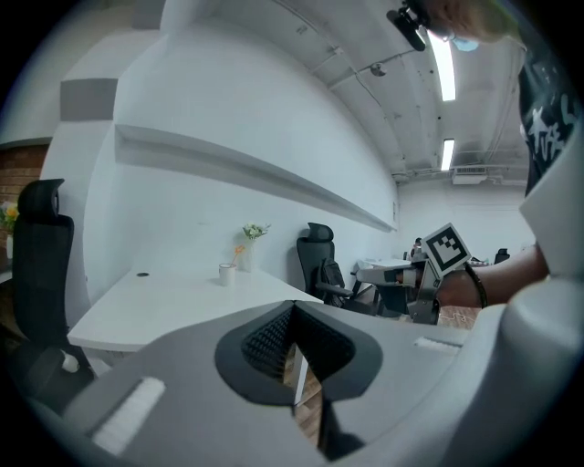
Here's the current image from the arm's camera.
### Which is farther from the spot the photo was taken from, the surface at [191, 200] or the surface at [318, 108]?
The surface at [318, 108]

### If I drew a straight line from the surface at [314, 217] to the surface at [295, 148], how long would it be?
About 666 mm

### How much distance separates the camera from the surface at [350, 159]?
About 1581 mm

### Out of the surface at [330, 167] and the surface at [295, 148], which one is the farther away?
The surface at [330, 167]

